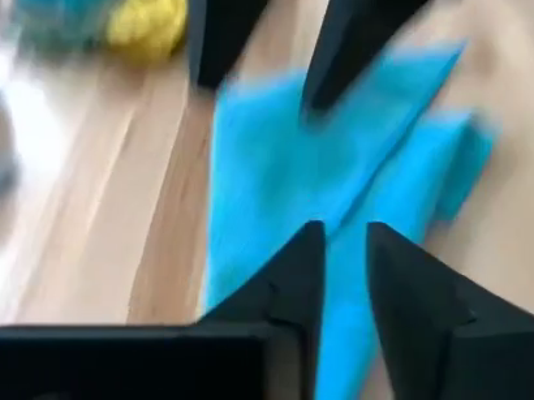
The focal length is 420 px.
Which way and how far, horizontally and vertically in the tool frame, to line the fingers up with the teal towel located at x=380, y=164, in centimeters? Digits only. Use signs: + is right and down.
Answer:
(3.7, 4.4)
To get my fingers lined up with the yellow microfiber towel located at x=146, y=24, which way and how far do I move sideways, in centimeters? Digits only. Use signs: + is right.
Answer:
-16.9
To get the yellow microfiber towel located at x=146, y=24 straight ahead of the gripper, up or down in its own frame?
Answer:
up
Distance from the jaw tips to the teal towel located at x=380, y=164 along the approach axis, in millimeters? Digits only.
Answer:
188
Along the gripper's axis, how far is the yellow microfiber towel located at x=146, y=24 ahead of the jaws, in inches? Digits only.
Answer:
12.8
